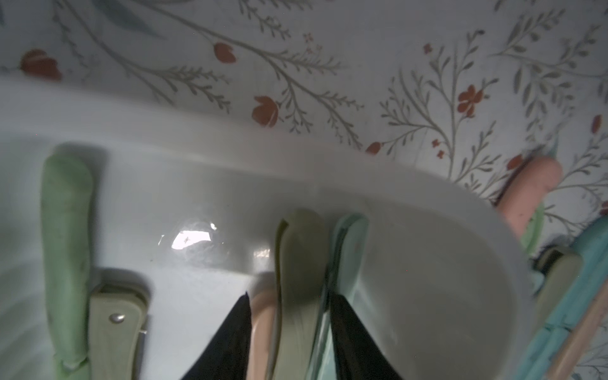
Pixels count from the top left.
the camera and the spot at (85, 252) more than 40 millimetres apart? yes
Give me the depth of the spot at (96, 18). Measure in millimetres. 71 millimetres
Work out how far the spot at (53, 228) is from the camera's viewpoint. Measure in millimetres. 77 millimetres
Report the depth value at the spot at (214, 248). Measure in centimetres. 10.0 centimetres
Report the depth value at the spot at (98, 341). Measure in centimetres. 9.5 centimetres
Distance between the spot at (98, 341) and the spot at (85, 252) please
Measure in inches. 1.6 inches
